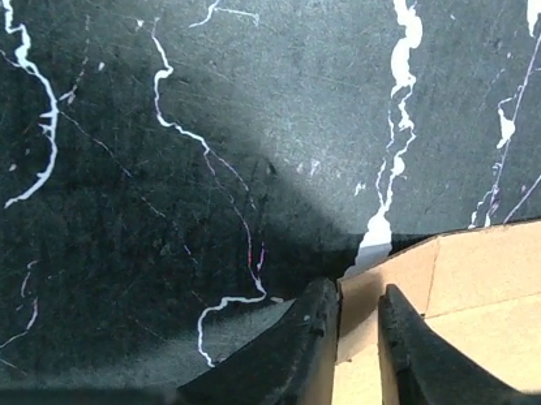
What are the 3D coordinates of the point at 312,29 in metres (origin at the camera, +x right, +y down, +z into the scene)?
(0.009, -0.037, 0.123)

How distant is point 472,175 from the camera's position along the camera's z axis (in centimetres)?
15.4

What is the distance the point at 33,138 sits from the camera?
0.381ft

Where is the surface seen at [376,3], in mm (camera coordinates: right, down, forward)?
(24, -44, 125)

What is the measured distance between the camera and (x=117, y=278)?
134 millimetres

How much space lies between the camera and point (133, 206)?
128 mm

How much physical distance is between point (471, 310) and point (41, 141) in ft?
0.436

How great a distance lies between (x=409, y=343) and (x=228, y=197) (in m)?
0.057

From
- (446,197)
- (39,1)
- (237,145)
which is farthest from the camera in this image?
(446,197)

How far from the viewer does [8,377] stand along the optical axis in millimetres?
136

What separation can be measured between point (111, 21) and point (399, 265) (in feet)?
0.311

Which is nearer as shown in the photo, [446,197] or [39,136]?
[39,136]

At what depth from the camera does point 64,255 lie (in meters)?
0.128

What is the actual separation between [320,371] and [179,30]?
7.0cm

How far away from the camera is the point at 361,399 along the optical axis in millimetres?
177

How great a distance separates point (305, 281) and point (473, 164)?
57 millimetres

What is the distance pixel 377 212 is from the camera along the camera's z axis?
5.87 inches

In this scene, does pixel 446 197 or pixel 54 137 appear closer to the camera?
pixel 54 137

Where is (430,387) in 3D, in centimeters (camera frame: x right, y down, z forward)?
(2.2, 2.6, 7.4)

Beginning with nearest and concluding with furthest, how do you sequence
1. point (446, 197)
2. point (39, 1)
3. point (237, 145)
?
point (39, 1), point (237, 145), point (446, 197)

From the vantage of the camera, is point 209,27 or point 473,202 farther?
point 473,202

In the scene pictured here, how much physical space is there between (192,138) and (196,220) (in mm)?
20

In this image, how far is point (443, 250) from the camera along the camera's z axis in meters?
0.161
